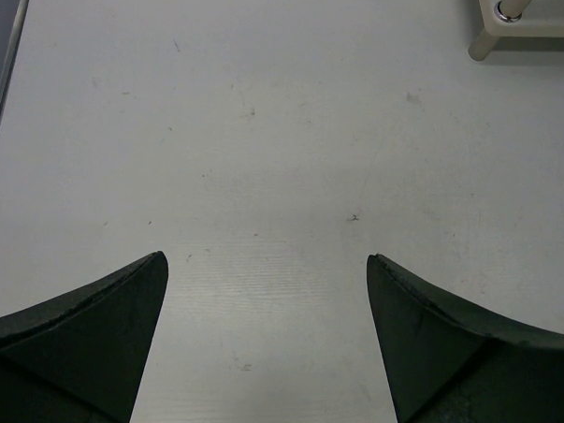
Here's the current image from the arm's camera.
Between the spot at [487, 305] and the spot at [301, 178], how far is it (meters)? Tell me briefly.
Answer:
Straight line: 0.233 m.
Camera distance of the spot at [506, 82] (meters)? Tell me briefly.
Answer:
Approximately 0.455 m.
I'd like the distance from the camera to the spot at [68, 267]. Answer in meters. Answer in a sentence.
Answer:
The camera is 0.369 m from the spot at [68, 267].
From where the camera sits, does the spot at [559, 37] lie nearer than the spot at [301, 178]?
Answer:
no
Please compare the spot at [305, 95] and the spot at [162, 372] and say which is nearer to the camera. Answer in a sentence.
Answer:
The spot at [162, 372] is closer.
